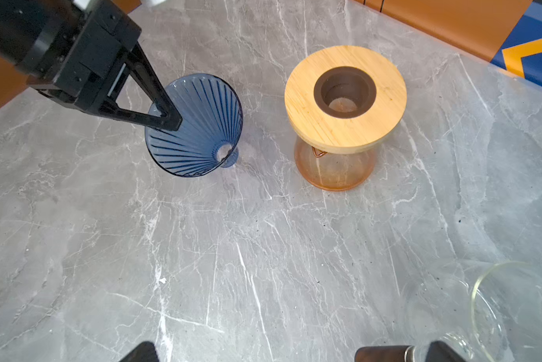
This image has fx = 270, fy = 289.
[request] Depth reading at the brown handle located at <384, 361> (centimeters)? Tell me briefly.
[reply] 20.3 centimetres, roughly.
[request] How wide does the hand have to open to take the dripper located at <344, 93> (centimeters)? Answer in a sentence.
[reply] It's about 11.0 centimetres across.
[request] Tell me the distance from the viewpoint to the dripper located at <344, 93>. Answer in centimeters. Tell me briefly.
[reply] Close to 27.9 centimetres.
